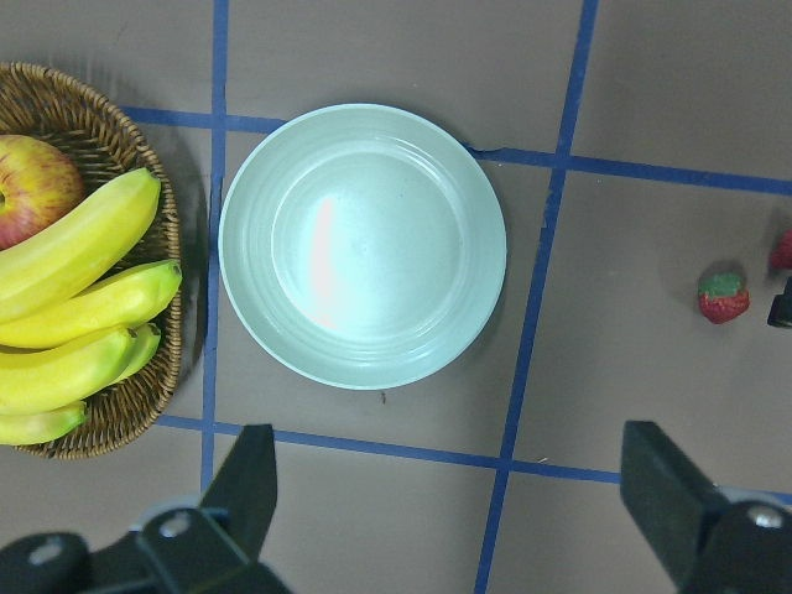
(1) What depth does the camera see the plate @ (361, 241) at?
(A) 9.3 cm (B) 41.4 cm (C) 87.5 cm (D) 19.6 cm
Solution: B
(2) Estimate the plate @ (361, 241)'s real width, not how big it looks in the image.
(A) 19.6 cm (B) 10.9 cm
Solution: A
